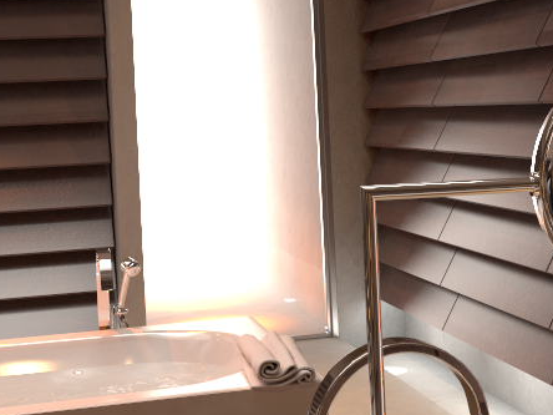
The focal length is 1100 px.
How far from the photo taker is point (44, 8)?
491 centimetres

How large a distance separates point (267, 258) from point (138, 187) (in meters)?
0.96

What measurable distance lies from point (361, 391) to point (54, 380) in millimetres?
1658

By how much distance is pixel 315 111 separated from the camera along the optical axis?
5527mm

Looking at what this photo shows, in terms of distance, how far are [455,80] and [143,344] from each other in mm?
1793

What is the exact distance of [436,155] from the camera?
482cm

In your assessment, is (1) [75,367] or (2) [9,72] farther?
(2) [9,72]

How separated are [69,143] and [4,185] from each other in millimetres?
332

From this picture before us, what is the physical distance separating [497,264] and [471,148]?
45 centimetres

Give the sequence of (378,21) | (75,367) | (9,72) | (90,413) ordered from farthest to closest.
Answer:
(378,21), (9,72), (75,367), (90,413)

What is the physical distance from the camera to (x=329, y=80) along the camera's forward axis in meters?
5.50

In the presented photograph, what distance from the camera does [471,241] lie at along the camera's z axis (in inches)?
170

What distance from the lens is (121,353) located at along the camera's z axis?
11.2ft

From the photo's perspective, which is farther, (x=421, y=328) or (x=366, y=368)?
(x=421, y=328)

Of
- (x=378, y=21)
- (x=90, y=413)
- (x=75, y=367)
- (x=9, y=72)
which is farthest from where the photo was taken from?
(x=378, y=21)

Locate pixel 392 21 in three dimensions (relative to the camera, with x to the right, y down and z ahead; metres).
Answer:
(0.53, -0.85, 4.98)

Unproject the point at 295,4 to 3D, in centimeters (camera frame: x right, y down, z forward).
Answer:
(10, -101, 546)

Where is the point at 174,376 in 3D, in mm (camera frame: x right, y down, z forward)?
(-287, 477, 3202)

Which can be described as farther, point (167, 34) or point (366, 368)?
point (167, 34)

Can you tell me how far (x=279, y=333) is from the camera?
18.3 ft

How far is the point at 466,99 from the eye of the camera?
4.24 meters

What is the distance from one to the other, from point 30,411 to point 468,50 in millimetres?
2309

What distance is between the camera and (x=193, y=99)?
5381mm
